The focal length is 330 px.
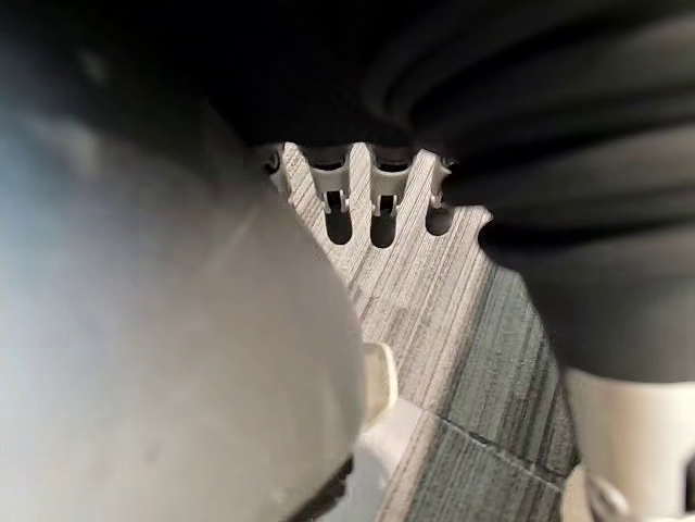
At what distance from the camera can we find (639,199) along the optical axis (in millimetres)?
51

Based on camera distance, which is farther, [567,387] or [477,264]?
[477,264]

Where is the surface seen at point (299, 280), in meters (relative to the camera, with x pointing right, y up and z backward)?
(-0.014, -0.002, -0.080)

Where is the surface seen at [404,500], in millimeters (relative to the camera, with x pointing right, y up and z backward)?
(56, -267, -383)

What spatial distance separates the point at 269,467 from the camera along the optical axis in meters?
0.068

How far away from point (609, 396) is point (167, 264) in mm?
90

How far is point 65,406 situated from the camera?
48 mm

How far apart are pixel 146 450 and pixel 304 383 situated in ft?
0.104

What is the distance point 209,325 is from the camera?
63 millimetres

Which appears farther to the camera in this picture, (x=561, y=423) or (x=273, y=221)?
(x=561, y=423)

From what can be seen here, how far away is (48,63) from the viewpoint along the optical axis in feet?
0.181

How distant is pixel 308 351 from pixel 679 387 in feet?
0.241

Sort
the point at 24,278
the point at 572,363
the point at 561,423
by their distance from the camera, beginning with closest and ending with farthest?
the point at 24,278, the point at 572,363, the point at 561,423

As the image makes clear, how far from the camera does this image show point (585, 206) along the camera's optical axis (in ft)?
0.180

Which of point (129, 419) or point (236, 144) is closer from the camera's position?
point (129, 419)

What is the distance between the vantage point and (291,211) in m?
0.087

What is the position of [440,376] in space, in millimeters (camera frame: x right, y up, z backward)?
(109, -137, -427)

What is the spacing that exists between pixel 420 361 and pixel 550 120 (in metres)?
0.409

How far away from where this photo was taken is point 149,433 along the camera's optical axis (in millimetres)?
54

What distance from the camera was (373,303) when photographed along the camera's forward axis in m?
0.456

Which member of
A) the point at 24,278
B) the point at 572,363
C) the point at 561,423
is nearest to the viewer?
the point at 24,278

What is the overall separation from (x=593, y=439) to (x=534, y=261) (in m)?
0.043

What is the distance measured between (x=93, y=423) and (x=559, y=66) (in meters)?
0.086
